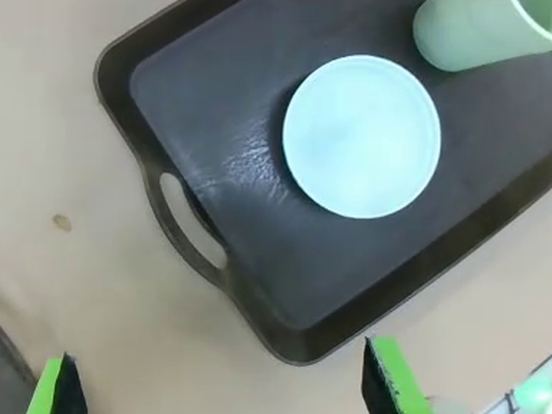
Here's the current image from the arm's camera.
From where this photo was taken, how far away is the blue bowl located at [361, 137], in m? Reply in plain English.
Estimated at 0.355 metres.
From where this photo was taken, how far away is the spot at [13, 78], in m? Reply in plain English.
Estimated at 0.374 metres.
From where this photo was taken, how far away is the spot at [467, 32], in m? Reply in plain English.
Estimated at 0.320 metres.
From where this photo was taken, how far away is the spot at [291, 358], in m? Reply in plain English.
Estimated at 0.391 metres.
